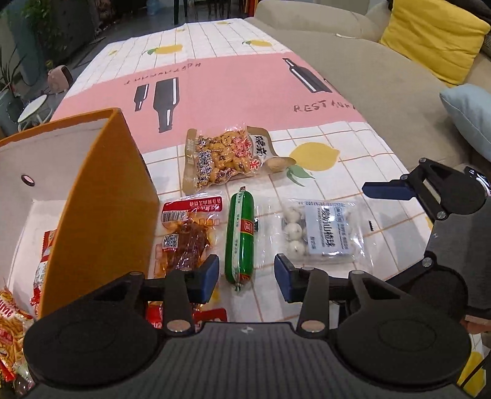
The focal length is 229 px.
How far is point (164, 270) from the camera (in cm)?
17.4
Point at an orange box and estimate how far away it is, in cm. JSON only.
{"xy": [102, 196], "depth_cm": 11.3}
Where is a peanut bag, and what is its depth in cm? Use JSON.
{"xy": [226, 156], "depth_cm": 22.6}
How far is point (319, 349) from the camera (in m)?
0.050
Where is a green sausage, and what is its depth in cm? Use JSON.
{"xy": [239, 236], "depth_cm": 18.0}
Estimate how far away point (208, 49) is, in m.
0.456
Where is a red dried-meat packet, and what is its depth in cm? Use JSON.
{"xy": [185, 232], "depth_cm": 19.4}
